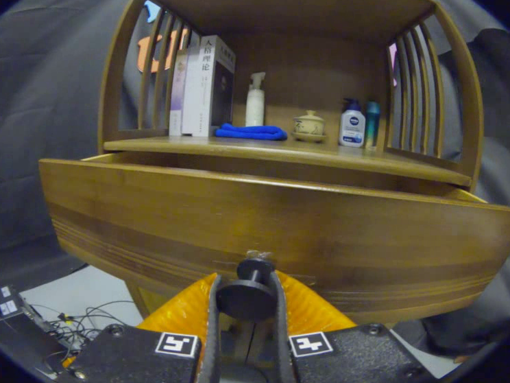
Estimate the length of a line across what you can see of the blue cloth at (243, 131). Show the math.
Physical span ~ 14.1 cm
Edges: (217, 130), (286, 133)
Span in the image = sqrt((286 - 217)**2 + (133 - 130)**2) = 69 px
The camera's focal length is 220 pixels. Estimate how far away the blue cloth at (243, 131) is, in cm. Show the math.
Distance = focal length * physical span / span in the image = 220 * 14.1 / 69 = 45.0 cm
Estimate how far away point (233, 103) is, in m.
0.56
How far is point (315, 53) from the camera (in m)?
0.47
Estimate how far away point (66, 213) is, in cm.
17.8
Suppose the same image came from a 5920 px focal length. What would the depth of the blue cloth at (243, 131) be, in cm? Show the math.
Distance = focal length * physical span / span in the image = 5920 * 14.1 / 69 = 1209.7 cm
